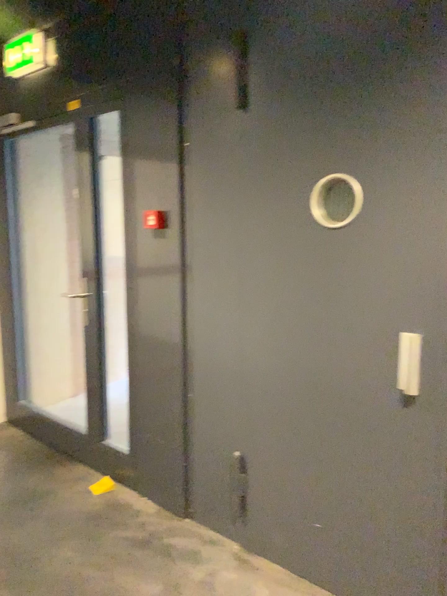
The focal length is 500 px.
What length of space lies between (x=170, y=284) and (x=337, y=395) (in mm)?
990

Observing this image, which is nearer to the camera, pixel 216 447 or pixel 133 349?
pixel 216 447

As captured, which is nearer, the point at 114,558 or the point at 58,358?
the point at 114,558

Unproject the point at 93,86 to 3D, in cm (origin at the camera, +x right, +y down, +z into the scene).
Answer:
(-69, -111, 262)

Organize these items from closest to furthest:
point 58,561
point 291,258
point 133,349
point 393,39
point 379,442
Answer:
point 393,39, point 379,442, point 291,258, point 58,561, point 133,349

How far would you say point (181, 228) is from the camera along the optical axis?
232 centimetres

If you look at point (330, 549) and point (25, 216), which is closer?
point (330, 549)

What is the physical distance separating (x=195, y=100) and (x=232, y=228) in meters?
0.60

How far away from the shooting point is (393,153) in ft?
5.42

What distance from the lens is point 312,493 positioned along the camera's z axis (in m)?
2.00

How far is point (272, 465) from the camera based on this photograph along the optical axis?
83.6 inches

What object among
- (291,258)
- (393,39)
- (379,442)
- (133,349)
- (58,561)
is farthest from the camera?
(133,349)

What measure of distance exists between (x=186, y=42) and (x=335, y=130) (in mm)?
880

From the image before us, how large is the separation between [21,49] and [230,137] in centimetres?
166

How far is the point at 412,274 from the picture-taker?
165 centimetres

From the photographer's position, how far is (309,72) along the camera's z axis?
1.82 metres

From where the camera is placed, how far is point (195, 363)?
7.76 feet

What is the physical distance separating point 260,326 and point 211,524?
3.43 ft

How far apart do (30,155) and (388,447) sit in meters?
3.26

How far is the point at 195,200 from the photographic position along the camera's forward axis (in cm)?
225

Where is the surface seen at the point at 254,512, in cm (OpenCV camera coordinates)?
(13, 97, 222)

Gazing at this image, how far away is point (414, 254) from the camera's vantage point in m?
1.64

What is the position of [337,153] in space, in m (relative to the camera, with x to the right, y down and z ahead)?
(0.41, -0.51, 1.78)
